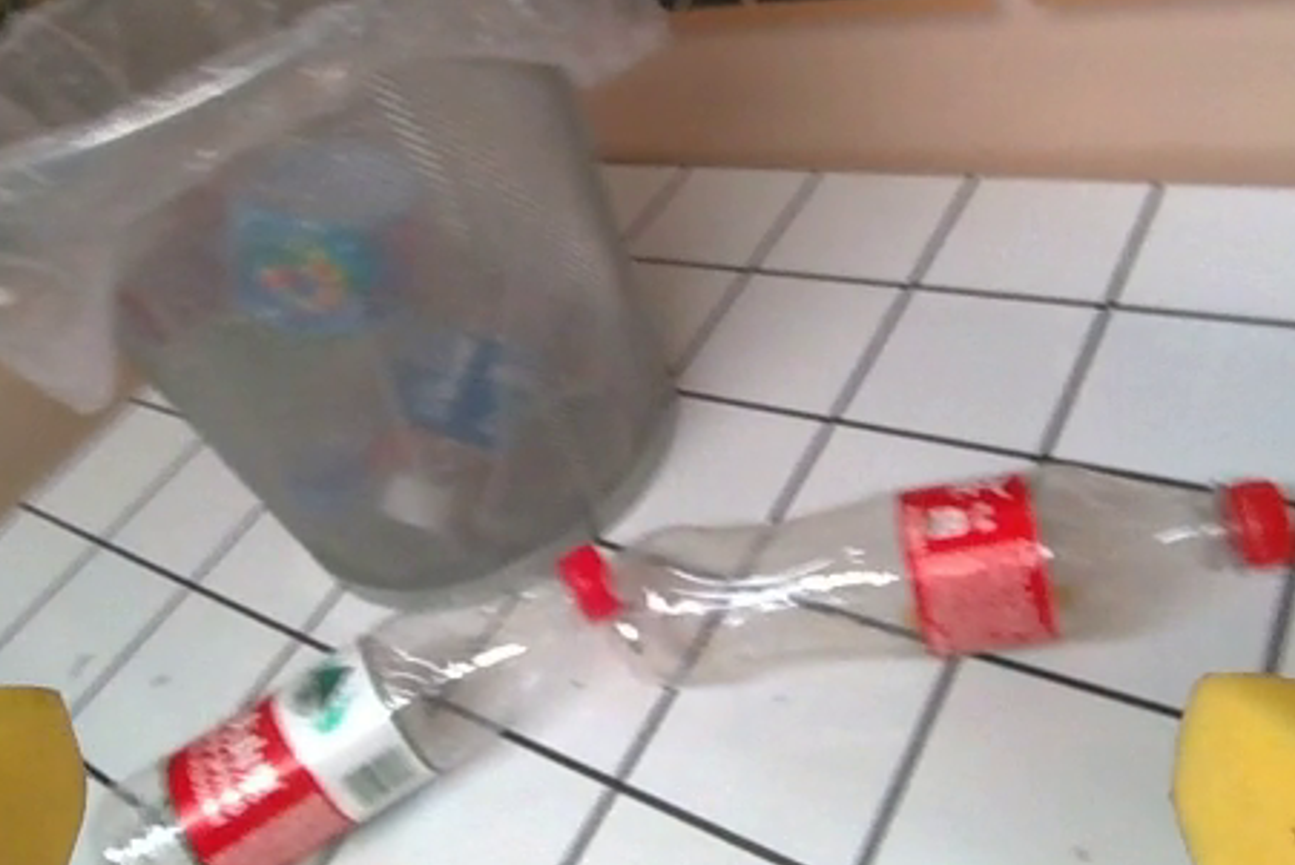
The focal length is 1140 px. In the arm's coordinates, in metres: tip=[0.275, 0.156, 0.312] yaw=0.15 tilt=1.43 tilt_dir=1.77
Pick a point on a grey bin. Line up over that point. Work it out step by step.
Grey bin: pixel (277, 168)
Spot straight below the gripper: below the picture
Error right in the picture ≈ -0.137 m
Error up in the picture ≈ 0.287 m
Picture right, in the arm's axes = (cos(yaw), sin(yaw)) = (cos(0.15), sin(0.15)) = (0.989, 0.149)
Picture up, in the arm's axes = (-sin(yaw), cos(yaw)) = (-0.149, 0.989)
Move = error right × picture right + error up × picture up = -0.137 × (0.989, 0.149) + 0.287 × (-0.149, 0.989) = (-0.178, 0.263) m
Goal = tip + move = (0.275, 0.156) + (-0.178, 0.263) = (0.097, 0.419) m
Distance to move = √((-0.178)² + 0.263²) = 0.318 m
Lined up to begin with (within 0.02 m)? 0.318 ≥ 0.02, so no
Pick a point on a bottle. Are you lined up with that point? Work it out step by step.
Bottle: pixel (1049, 553)
Spot straight below the gripper: below the picture
Error right in the picture ≈ 0.073 m
Error up in the picture ≈ 0.213 m
Picture right, in the arm's axes = (cos(yaw), sin(yaw)) = (cos(0.15), sin(0.15)) = (0.989, 0.149)
Picture up, in the arm's axes = (-sin(yaw), cos(yaw)) = (-0.149, 0.989)
Move = error right × picture right + error up × picture up = 0.073 × (0.989, 0.149) + 0.213 × (-0.149, 0.989) = (0.040, 0.222) m
Goal = tip + move = (0.275, 0.156) + (0.040, 0.222) = (0.315, 0.378) m
Distance to move = √(0.040² + 0.222²) = 0.226 m
Lined up (within 0.02 m)? 0.226 ≥ 0.02, so no
